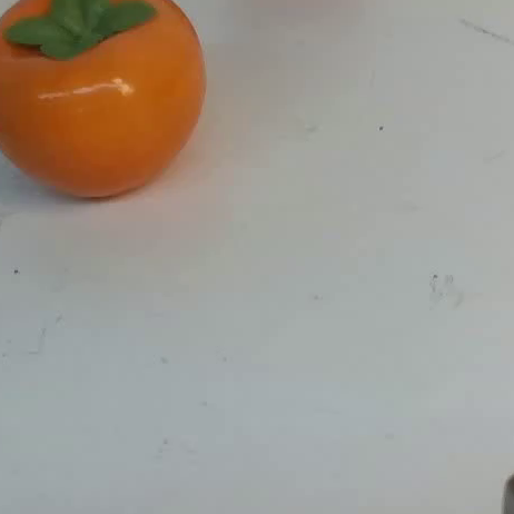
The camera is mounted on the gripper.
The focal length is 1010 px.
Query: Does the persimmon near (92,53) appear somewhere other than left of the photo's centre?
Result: No
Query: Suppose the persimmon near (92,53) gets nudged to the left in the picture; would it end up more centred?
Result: No
